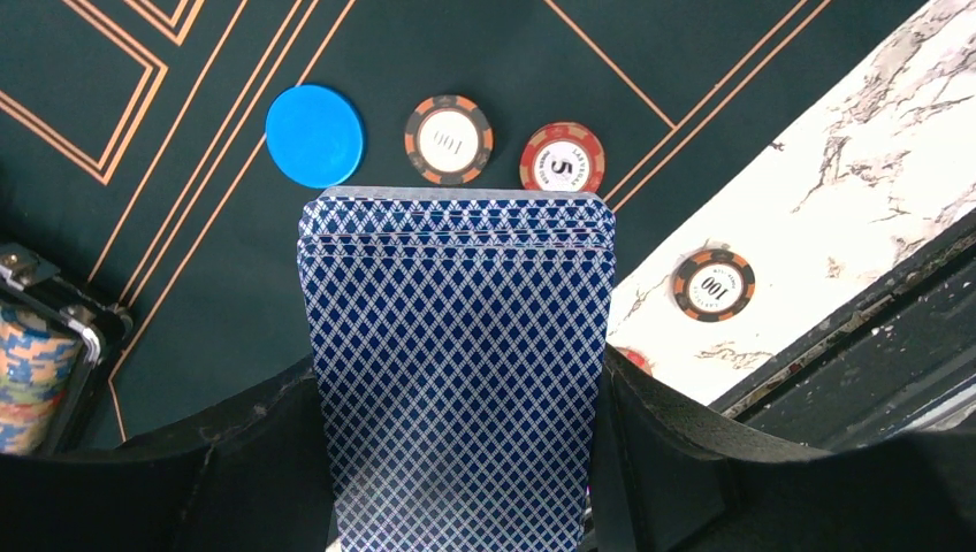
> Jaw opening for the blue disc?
5.0 cm
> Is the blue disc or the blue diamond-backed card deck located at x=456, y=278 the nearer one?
the blue diamond-backed card deck
